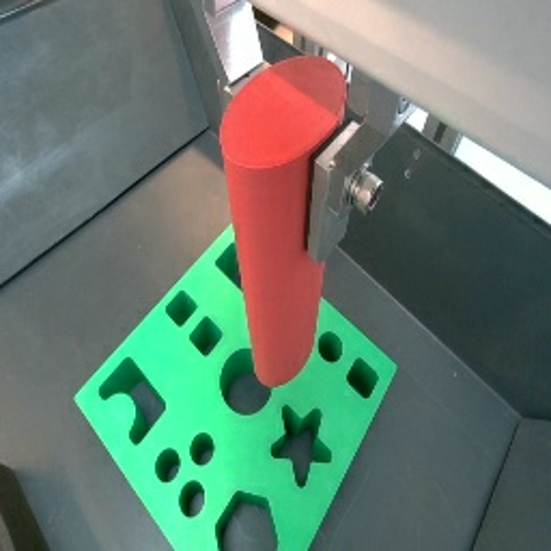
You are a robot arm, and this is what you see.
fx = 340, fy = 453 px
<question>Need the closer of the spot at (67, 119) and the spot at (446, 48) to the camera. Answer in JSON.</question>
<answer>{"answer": "spot at (446, 48)"}</answer>
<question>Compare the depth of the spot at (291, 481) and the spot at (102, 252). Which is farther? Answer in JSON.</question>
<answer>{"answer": "spot at (102, 252)"}</answer>
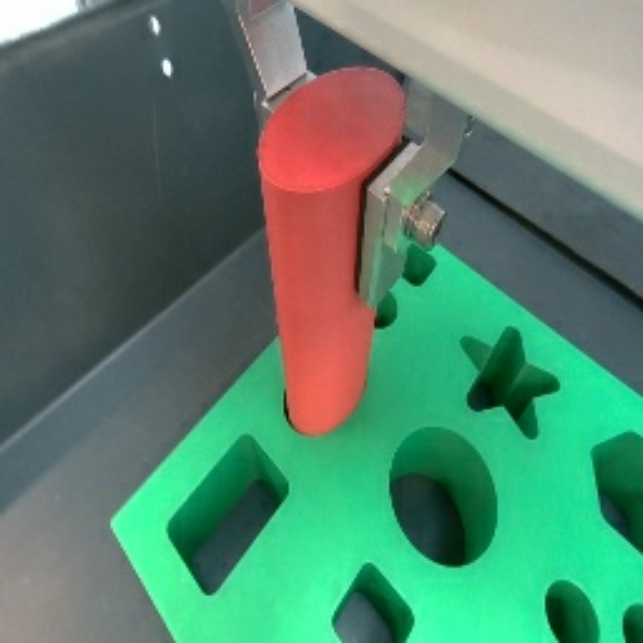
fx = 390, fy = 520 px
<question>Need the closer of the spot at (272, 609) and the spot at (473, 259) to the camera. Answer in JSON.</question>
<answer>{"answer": "spot at (272, 609)"}</answer>
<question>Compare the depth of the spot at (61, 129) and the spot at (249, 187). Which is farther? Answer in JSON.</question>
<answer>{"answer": "spot at (249, 187)"}</answer>
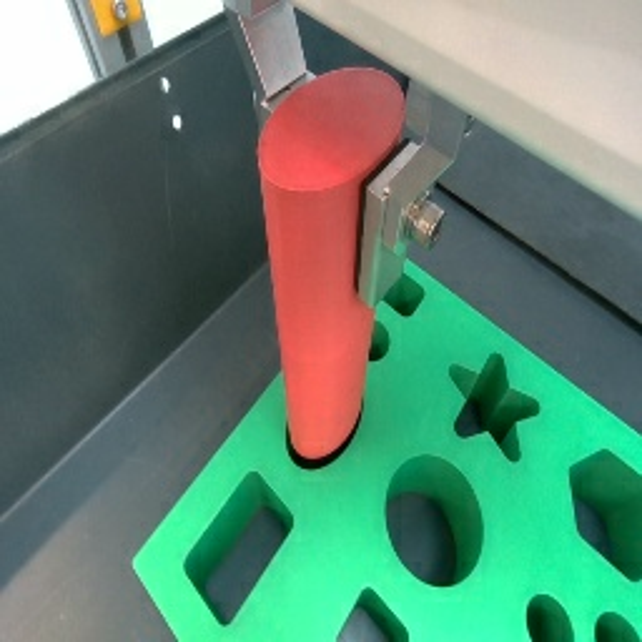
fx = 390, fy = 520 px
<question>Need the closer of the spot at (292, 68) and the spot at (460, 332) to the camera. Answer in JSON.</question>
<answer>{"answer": "spot at (292, 68)"}</answer>
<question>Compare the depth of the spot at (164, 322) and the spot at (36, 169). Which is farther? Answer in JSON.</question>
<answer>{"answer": "spot at (164, 322)"}</answer>
